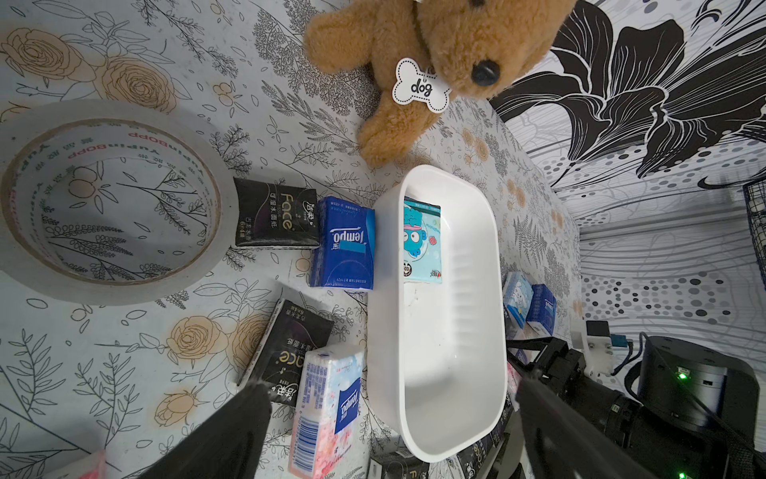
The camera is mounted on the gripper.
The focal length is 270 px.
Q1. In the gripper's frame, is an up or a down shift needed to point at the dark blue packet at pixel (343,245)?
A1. down

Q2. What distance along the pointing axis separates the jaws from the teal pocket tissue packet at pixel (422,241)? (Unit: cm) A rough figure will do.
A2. 16

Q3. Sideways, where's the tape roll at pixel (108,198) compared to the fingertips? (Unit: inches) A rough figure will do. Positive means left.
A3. 7

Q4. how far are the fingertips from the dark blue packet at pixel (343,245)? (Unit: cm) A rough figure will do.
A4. 15

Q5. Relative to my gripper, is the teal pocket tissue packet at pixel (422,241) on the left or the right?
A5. right

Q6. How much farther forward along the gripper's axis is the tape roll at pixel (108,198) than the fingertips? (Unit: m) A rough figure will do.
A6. 0.10

